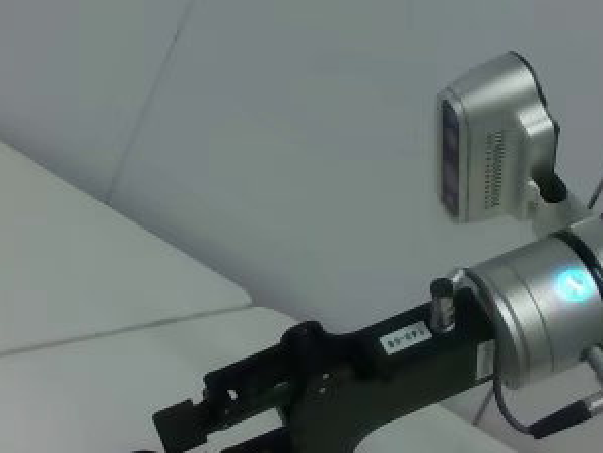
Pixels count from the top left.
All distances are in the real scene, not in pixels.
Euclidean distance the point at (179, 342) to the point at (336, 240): 200 mm
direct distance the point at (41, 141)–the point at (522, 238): 415 mm
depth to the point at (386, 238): 958 mm
